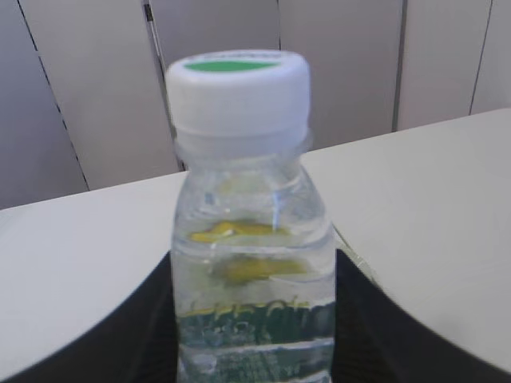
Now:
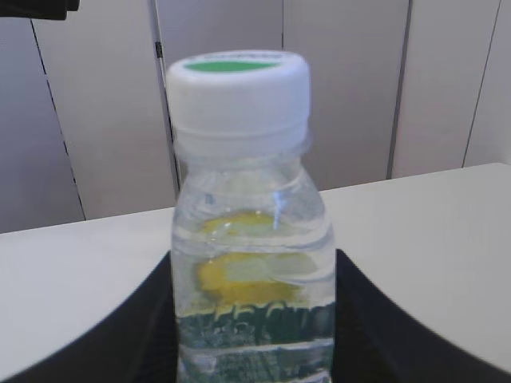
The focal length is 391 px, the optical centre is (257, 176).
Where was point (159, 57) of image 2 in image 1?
[149, 20]
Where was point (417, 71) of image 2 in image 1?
[419, 18]
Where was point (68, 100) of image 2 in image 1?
[60, 72]
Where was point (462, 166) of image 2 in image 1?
[470, 113]
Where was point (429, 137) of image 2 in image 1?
[435, 87]
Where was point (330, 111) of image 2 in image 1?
[331, 67]
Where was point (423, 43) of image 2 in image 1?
out of view
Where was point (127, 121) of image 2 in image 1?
[123, 91]
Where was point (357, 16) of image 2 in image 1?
out of view
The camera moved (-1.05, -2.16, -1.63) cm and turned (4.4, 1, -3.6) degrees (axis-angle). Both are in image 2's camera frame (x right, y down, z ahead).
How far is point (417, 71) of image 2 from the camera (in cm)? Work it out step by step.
In image 1: (419, 18)
Lens distortion: small
Without the rotation = (419, 18) rotated by (-4.4, -1, 3.6) degrees = (415, 63)
Shift in y = 63 - 71 = -8 px, too small to triangulate
Depth by eye ≈ 127.9 cm
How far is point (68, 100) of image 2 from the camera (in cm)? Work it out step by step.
In image 1: (60, 72)
Lens distortion: small
Without the rotation = (60, 72) rotated by (-4.4, -1, 3.6) degrees = (61, 91)
Shift in y = 91 - 100 = -9 px, too small to triangulate
Depth by eye ≈ 118.5 cm
